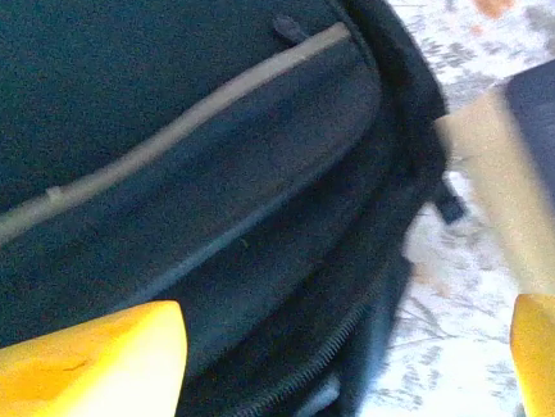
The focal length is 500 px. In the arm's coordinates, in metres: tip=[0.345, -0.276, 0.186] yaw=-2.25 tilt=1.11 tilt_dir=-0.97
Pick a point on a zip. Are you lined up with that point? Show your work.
Zip: pixel (241, 416)
Going straight down, the gripper lands at: (196, 386)
Offset right in the image ≈ 0.018 m
Offset up in the image ≈ -0.009 m
Image right, in the arm's axes = (cos(yaw), sin(yaw)) = (cos(-2.25), sin(-2.25)) = (-0.628, -0.778)
Image up, in the arm's axes = (-sin(yaw), cos(yaw)) = (0.778, -0.628)
Move = offset right × image right + offset up × image up = 0.018 × (-0.628, -0.778) + (-0.009) × (0.778, -0.628) = (-0.018, -0.008) m
Target = tip + move = (0.345, -0.276) + (-0.018, -0.008) = (0.327, -0.284) m
Length of the move = √((-0.018)² + (-0.008)²) = 0.01970 m
Lined up (within 0.02 m)? 0.01970 < 0.02, so yes
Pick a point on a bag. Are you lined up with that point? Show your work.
Bag: pixel (182, 100)
Going straight down, the gripper lands at: (196, 386)
Offset right in the image ≈ -0.023 m
Offset up in the image ≈ 0.110 m
Image right, in the arm's axes = (cos(yaw), sin(yaw)) = (cos(-2.25), sin(-2.25)) = (-0.628, -0.778)
Image up, in the arm's axes = (-sin(yaw), cos(yaw)) = (0.778, -0.628)
Move = offset right × image right + offset up × image up = -0.023 × (-0.628, -0.778) + 0.110 × (0.778, -0.628) = (0.100, -0.051) m
Target = tip + move = (0.345, -0.276) + (0.100, -0.051) = (0.445, -0.327) m
Length of the move = √(0.100² + (-0.051)²) = 0.112 m
Lined up (within 0.02 m)? 0.112 ≥ 0.02, so no
